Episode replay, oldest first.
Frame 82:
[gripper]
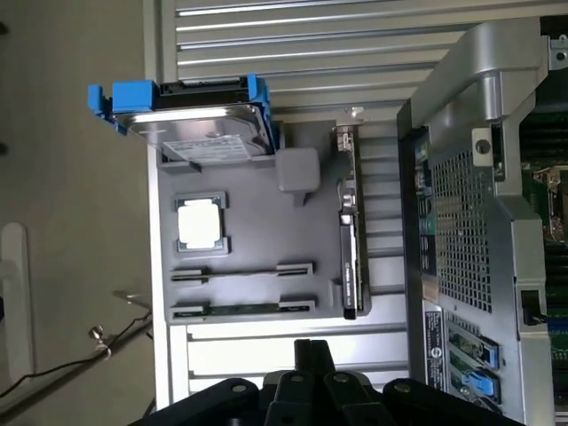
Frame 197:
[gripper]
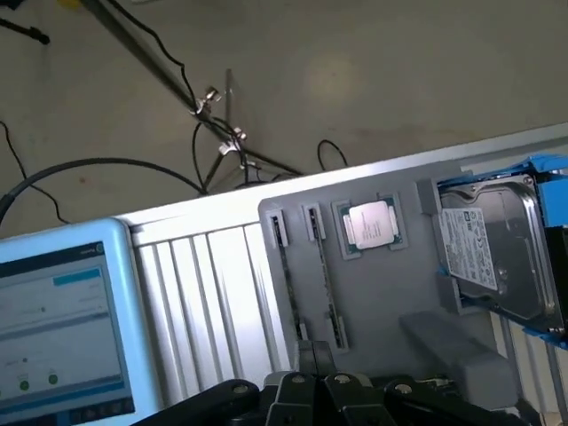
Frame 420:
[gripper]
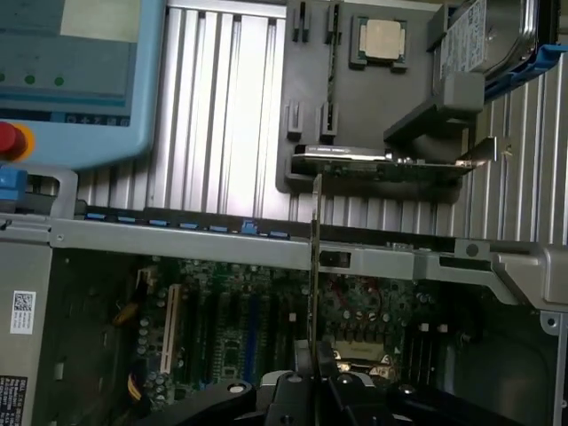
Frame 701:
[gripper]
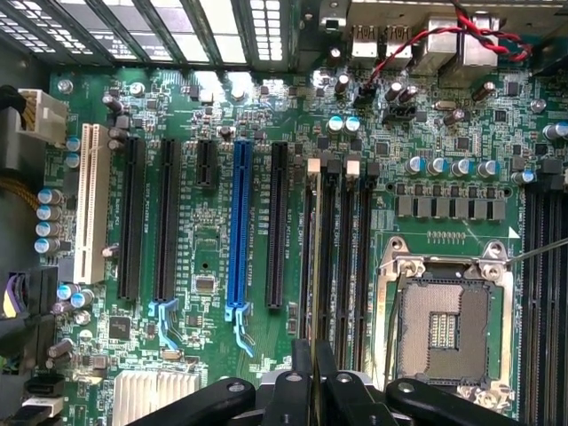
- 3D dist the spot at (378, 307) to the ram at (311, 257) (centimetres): 4.7
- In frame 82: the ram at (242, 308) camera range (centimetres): 35.8
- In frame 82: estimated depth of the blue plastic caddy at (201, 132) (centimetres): 25.9
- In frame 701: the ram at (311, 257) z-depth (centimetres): 19.7
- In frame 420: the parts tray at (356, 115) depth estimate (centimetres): 38.7
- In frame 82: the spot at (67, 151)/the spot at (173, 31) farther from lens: spot at (67, 151)
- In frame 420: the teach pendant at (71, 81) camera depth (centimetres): 34.7
